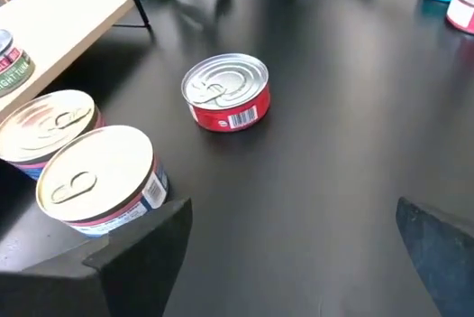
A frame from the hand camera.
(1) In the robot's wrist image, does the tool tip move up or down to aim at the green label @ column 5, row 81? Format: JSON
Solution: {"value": "up"}
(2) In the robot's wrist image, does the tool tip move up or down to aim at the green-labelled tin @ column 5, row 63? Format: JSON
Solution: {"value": "up"}
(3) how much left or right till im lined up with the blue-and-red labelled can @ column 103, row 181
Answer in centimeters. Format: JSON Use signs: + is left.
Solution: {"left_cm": 13.0}
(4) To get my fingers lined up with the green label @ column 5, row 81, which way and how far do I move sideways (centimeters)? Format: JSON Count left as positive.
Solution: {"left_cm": 27.5}
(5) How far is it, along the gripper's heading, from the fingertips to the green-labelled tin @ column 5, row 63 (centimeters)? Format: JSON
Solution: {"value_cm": 20.4}
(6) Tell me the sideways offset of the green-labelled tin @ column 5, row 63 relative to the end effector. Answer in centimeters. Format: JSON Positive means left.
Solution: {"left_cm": 27.3}
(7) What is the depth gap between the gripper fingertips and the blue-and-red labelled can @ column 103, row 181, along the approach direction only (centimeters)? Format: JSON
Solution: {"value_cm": 9.3}
